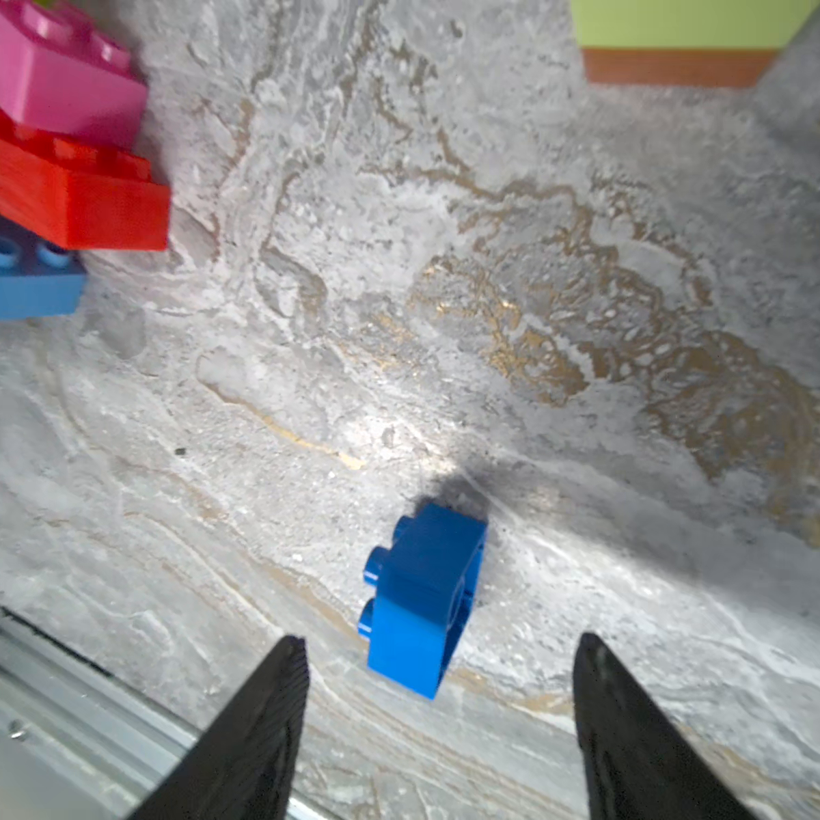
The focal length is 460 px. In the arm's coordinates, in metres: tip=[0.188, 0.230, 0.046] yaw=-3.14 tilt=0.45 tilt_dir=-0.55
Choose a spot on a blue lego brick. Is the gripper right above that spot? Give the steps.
Blue lego brick: pixel (423, 576)
Spot straight below the gripper: (495, 566)
Gap right in the picture ≈ -0.011 m
Gap up in the picture ≈ 0.009 m, after correcting for the viewing angle (in raw pixels, the point is below the landing spot)
Picture right, in the arm's axes = (cos(yaw), sin(yaw)) = (cos(-3.14), sin(-3.14)) = (-1.000, -0.002)
Picture up, in the arm's axes = (-sin(yaw), cos(yaw)) = (0.002, -1.000)
Move = gap right × picture right + gap up × picture up = -0.011 × (-1.000, -0.002) + 0.009 × (0.002, -1.000) = (0.011, -0.009) m
Goal = tip + move = (0.188, 0.230) + (0.011, -0.009) = (0.199, 0.221) m
Distance to move = √(0.011² + (-0.009)²) = 0.014 m
Lined up (within 0.02 m)? 0.014 < 0.02, so yes
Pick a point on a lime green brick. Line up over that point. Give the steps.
Lime green brick: pixel (605, 29)
Spot straight below the gripper: (495, 566)
Gap right in the picture ≈ 0.022 m
Gap up in the picture ≈ 0.109 m
Picture right, in the arm's axes = (cos(yaw), sin(yaw)) = (cos(-3.14), sin(-3.14)) = (-1.000, -0.002)
Picture up, in the arm's axes = (-sin(yaw), cos(yaw)) = (0.002, -1.000)
Move = gap right × picture right + gap up × picture up = 0.022 × (-1.000, -0.002) + 0.109 × (0.002, -1.000) = (-0.022, -0.109) m
Goal = tip + move = (0.188, 0.230) + (-0.022, -0.109) = (0.166, 0.121) m
Distance to move = √((-0.022)² + (-0.109)²) = 0.111 m
Lined up before the move (within 0.02 m)? 0.111 ≥ 0.02, so no
